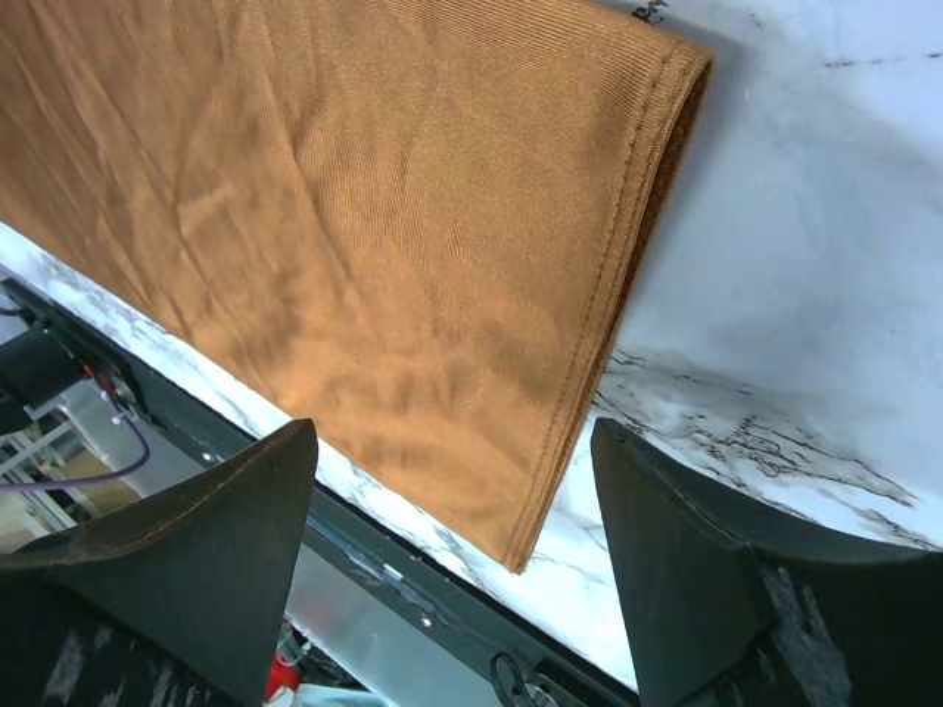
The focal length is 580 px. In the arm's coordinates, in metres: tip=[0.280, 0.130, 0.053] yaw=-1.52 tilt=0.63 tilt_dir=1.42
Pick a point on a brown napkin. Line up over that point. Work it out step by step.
Brown napkin: at (388, 205)
Going straight down, the gripper lands at: (530, 348)
Error right in the image: about -0.050 m
Error up in the image: about 0.032 m
Image right, in the arm's axes = (cos(yaw), sin(yaw)) = (cos(-1.52), sin(-1.52)) = (0.051, -0.999)
Image up, in the arm's axes = (-sin(yaw), cos(yaw)) = (0.999, 0.051)
Move = error right * image right + error up * image up = -0.050 * (0.051, -0.999) + 0.032 * (0.999, 0.051) = (0.029, 0.052) m
New position = tip + move = (0.280, 0.130) + (0.029, 0.052) = (0.309, 0.182) m
Length of the move = sqrt(0.029^2 + 0.052^2) = 0.060 m
Lined up to begin with (within 0.02 m)? 0.060 >= 0.02, so no
